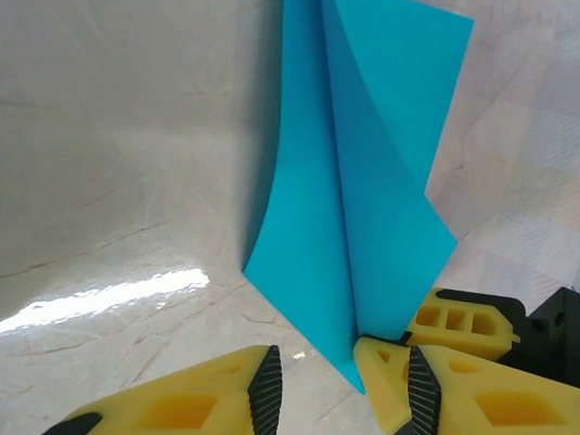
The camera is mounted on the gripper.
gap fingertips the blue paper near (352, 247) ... 3 inches
